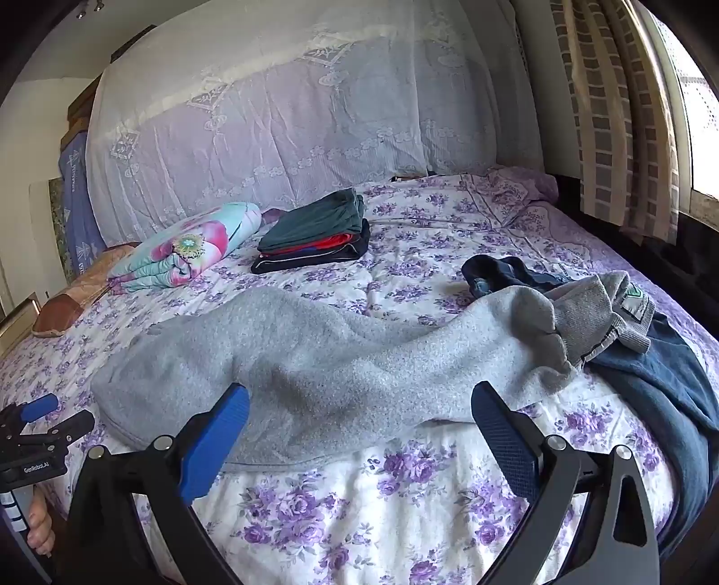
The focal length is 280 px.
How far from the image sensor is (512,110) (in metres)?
0.652

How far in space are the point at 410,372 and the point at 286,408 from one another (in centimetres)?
10.2

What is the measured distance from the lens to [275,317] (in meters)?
0.279

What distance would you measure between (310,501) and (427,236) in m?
0.609

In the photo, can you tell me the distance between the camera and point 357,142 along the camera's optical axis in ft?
2.478

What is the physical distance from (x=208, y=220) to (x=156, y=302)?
31.4 centimetres

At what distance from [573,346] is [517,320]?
6.8 cm

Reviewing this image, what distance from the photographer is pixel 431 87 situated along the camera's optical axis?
0.641 m

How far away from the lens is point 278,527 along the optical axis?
0.464 feet

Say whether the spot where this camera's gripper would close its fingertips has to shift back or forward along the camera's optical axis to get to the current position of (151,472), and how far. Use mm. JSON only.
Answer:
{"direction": "back", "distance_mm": 81}

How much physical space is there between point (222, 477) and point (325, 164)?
2.888 ft

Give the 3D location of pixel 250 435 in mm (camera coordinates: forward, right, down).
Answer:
(186, -86, 100)

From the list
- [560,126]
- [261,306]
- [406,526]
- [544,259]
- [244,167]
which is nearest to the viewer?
[406,526]

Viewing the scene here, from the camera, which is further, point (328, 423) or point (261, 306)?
point (261, 306)

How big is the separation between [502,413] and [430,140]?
0.864m

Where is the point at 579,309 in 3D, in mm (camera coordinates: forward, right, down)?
(204, 209, 3)

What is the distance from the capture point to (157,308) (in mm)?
480

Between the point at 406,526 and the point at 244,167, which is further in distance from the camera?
the point at 244,167

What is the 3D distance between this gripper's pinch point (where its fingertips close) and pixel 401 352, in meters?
0.091

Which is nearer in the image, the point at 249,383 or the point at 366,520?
the point at 366,520

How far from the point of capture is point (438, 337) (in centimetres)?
22.3

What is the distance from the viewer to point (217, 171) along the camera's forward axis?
829mm

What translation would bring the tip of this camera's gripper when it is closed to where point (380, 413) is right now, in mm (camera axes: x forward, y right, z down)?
(44, 12, 34)

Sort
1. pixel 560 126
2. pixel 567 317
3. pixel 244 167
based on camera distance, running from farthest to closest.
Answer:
pixel 244 167
pixel 560 126
pixel 567 317

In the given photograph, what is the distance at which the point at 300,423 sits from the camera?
189 mm

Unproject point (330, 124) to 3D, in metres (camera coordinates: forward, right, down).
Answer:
(0.743, -0.099, -0.585)

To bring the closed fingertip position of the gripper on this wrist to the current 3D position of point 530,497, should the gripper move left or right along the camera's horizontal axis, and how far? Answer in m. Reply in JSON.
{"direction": "right", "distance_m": 0.046}
